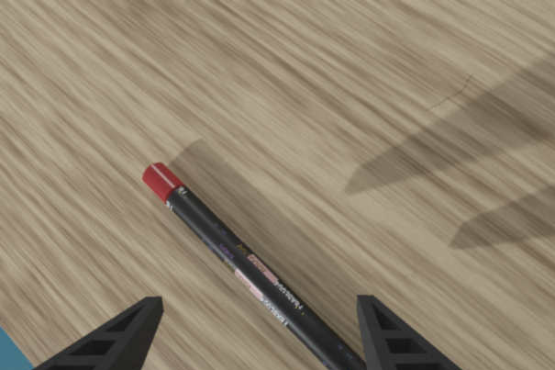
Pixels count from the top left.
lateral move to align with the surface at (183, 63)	3.0cm to the left
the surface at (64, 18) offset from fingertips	7.9cm to the left, 7.1cm up, 8.5cm forward
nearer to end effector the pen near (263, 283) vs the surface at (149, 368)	the pen near (263, 283)
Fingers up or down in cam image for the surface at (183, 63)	up
